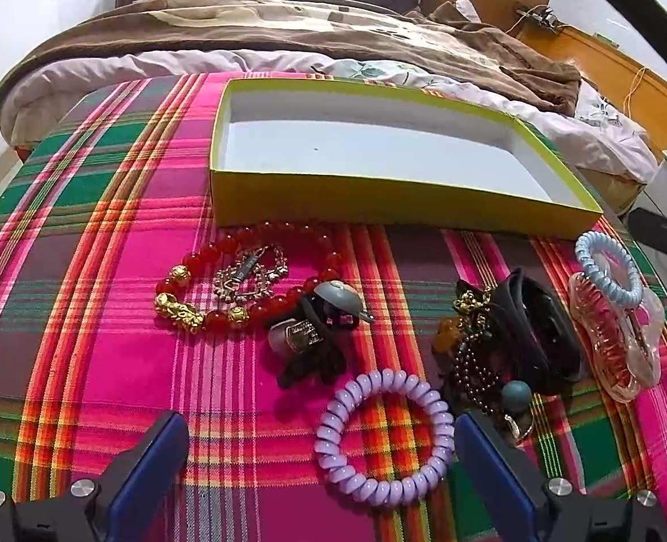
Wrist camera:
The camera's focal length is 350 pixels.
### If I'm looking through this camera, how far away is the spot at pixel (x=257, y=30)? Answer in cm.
69.8 centimeters.

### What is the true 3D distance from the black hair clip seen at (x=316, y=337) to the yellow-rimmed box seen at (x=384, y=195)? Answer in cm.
8.9 centimeters.

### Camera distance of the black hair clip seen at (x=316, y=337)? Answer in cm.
12.7 centimeters.

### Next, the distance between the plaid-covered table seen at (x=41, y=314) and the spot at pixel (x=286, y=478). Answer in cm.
13.6 centimeters.

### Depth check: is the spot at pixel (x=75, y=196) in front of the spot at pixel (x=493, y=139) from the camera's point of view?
Yes.

